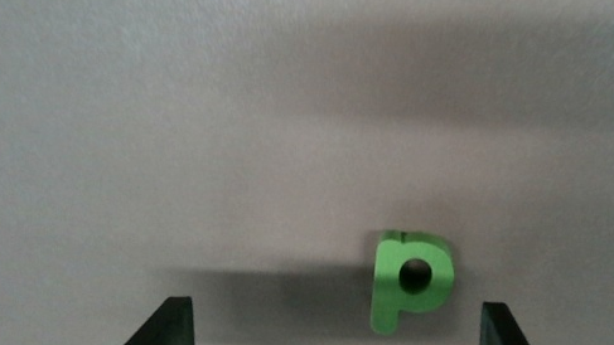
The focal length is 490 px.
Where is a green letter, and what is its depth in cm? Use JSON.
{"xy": [412, 278], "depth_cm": 15.4}
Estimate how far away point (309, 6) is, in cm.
13.8
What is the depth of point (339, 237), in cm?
15.2
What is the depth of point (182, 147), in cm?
14.8
